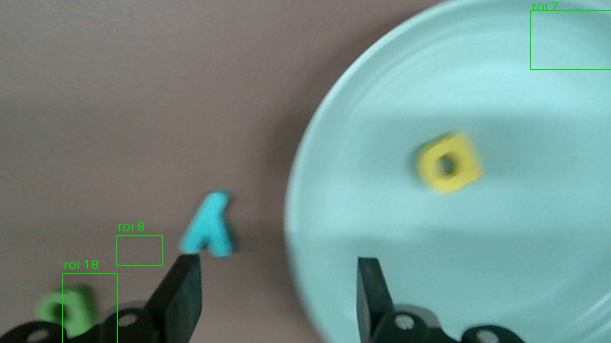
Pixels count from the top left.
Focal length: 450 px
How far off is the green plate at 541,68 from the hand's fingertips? 6 inches
